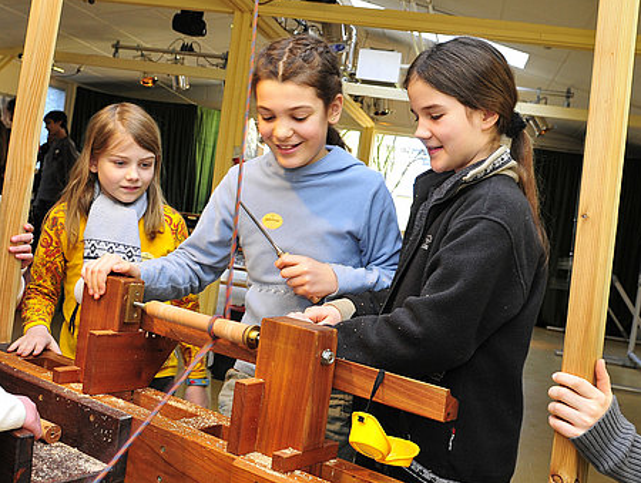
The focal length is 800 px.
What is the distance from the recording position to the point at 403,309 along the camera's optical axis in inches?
43.2

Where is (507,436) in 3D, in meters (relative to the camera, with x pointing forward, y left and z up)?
(1.19, -0.27, -0.29)

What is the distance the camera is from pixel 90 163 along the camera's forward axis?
200 cm

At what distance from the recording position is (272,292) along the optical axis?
1.51 m

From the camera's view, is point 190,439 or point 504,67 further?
point 504,67

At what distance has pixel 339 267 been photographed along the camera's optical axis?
140 cm

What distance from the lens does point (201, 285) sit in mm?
1655

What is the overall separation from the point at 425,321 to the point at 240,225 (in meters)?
0.59

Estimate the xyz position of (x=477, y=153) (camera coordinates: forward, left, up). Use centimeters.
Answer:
(131, -25, 14)

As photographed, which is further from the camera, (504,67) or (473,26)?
(473,26)

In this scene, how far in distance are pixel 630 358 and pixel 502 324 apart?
765cm

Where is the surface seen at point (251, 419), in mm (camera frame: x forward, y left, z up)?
(1049, 91, -234)

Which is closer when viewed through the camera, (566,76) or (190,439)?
(190,439)

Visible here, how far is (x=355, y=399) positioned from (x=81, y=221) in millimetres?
951

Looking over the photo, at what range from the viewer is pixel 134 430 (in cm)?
114

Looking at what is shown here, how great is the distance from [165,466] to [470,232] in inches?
21.1

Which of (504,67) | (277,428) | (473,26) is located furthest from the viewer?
(473,26)

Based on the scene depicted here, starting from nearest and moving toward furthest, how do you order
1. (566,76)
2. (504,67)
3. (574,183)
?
(504,67)
(566,76)
(574,183)

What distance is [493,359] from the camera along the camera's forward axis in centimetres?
119

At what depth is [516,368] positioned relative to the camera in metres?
1.20

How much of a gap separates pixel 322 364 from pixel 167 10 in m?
7.63

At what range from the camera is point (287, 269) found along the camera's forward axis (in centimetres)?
129

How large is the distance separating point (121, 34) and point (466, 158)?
886cm
